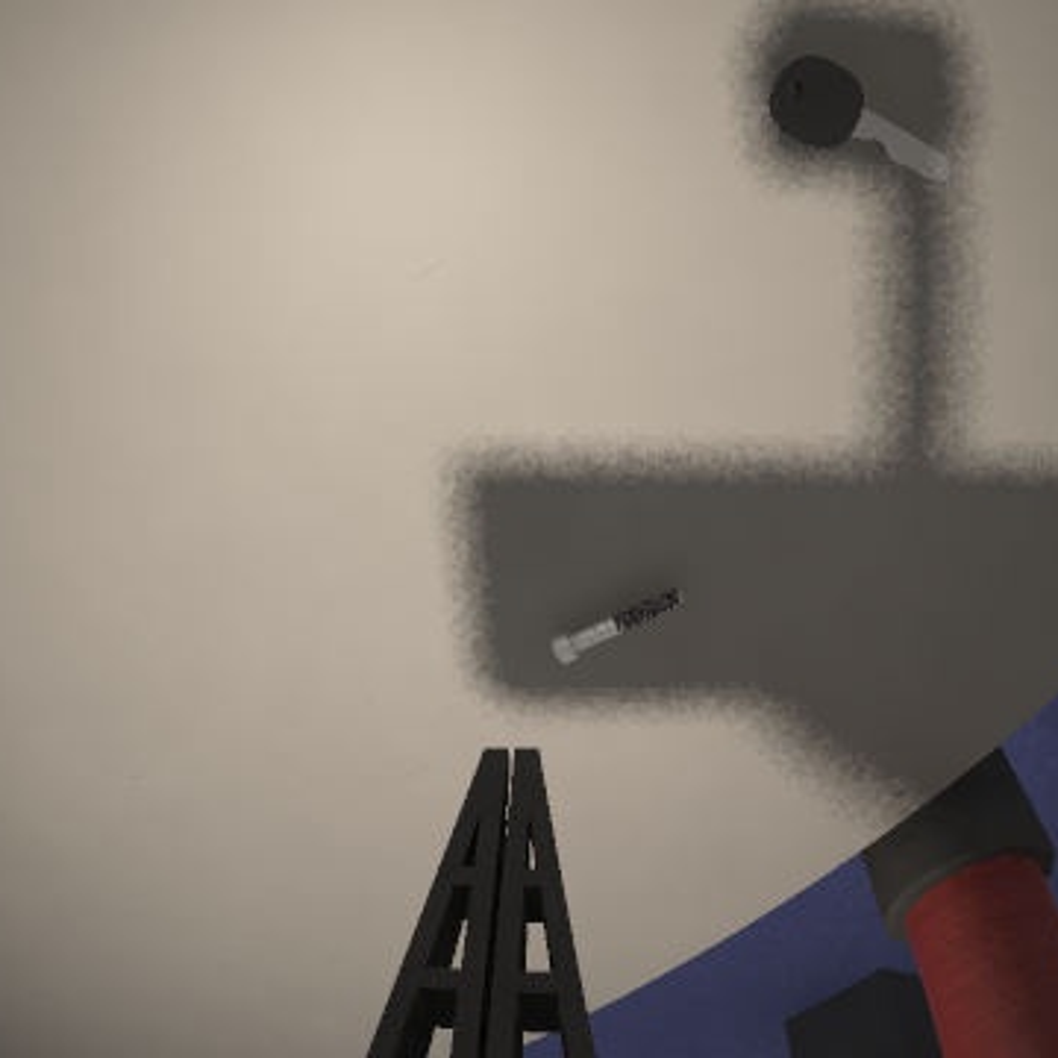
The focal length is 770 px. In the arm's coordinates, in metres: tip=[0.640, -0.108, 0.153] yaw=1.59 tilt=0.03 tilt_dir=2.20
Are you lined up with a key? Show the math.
Key: pixel (844, 116)
Going straight down, the gripper lands at: (532, 458)
Error right in the picture ≈ 0.075 m
Error up in the picture ≈ 0.093 m
Picture right, in the arm's axes = (cos(yaw), sin(yaw)) = (cos(1.59), sin(1.59)) = (-0.019, 1.000)
Picture up, in the arm's axes = (-sin(yaw), cos(yaw)) = (-1.000, -0.019)
Move = error right * picture right + error up * picture up = 0.075 * (-0.019, 1.000) + 0.093 * (-1.000, -0.019) = (-0.094, 0.073) m
Target = tip + move = (0.640, -0.108) + (-0.094, 0.073) = (0.546, -0.035) m
Distance to move = sqrt((-0.094)^2 + 0.073^2) = 0.119 m
Lined up (within 0.02 m)? 0.119 >= 0.02, so no
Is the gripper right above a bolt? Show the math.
Bolt: pixel (612, 624)
Going straight down, the gripper lands at: (532, 458)
Error right in the picture ≈ 0.022 m
Error up in the picture ≈ -0.050 m
Picture right, in the arm's axes = (cos(yaw), sin(yaw)) = (cos(1.59), sin(1.59)) = (-0.019, 1.000)
Picture up, in the arm's axes = (-sin(yaw), cos(yaw)) = (-1.000, -0.019)
Move = error right * picture right + error up * picture up = 0.022 * (-0.019, 1.000) + (-0.050) * (-1.000, -0.019) = (0.050, 0.023) m
Target = tip + move = (0.640, -0.108) + (0.050, 0.023) = (0.690, -0.085) m
Distance to move = sqrt(0.050^2 + 0.023^2) = 0.055 m
Lined up (within 0.02 m)? 0.055 >= 0.02, so no
